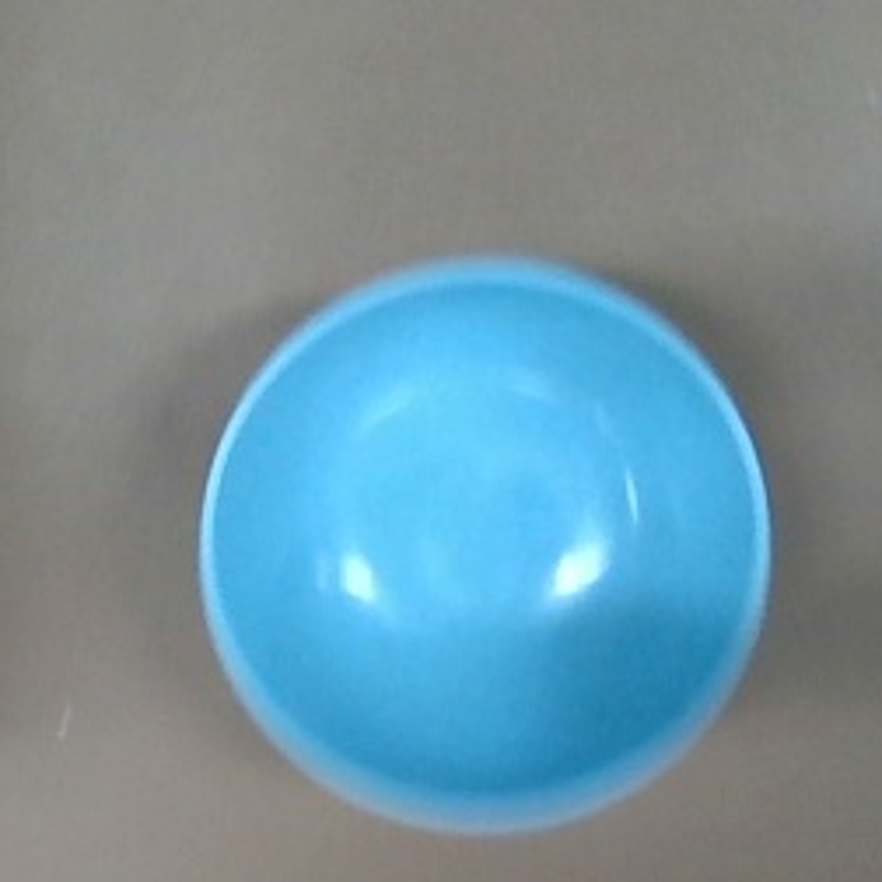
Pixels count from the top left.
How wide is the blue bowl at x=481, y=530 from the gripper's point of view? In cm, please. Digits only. 13.6
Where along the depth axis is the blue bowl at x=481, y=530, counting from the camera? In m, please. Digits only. 0.351
